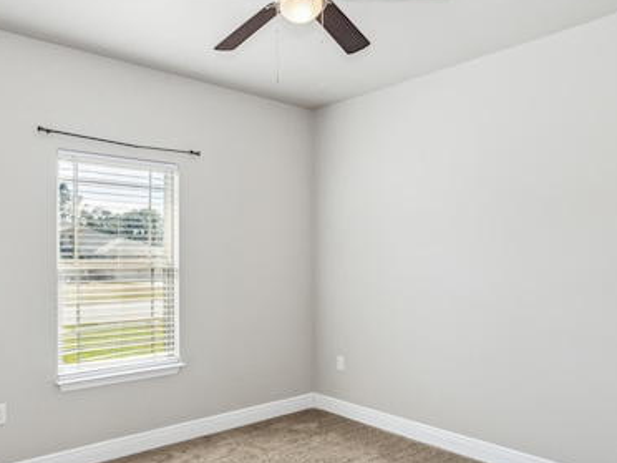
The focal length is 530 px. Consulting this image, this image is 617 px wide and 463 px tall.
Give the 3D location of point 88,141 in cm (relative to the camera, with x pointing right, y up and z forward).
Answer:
(-142, 58, 334)

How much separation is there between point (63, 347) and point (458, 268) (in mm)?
2662

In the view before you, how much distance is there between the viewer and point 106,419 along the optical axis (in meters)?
3.35

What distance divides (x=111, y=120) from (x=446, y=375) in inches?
113

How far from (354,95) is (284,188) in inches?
37.1

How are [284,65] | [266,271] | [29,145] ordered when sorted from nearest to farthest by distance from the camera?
1. [29,145]
2. [284,65]
3. [266,271]

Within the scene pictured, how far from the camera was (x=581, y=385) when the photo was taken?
311 centimetres

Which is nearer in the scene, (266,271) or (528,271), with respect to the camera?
(528,271)

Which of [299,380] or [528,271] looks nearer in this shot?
[528,271]

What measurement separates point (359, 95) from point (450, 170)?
1064 millimetres

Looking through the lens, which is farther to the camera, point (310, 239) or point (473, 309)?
point (310, 239)

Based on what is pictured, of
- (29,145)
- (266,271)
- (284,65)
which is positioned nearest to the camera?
(29,145)

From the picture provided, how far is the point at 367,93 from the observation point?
4.33 meters

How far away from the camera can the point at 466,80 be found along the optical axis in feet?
12.2

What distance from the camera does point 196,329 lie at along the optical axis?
12.7 ft

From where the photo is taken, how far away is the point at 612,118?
3057mm

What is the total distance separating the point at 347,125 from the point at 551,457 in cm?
280

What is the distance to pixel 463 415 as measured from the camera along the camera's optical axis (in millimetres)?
3628

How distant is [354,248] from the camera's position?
4.40m

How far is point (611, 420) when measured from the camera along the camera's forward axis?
2993 mm

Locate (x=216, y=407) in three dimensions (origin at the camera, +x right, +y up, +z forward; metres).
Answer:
(-0.71, -1.35, 3.96)

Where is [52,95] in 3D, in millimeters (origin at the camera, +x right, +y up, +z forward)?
(-1589, 841, 3201)

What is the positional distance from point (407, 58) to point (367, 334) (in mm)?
2084
